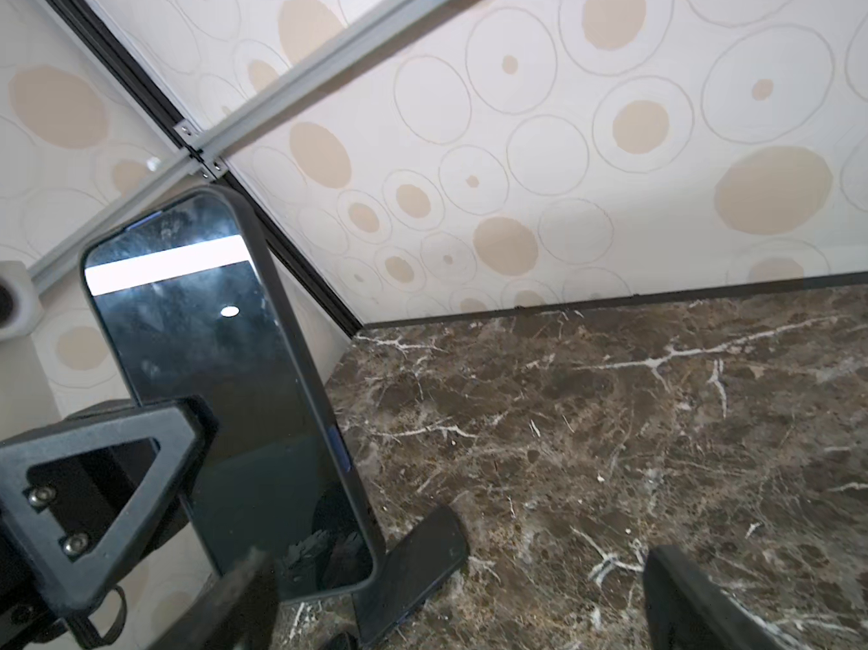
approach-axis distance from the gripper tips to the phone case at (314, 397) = 0.07m.
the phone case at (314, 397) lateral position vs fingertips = 0.05m to the left.
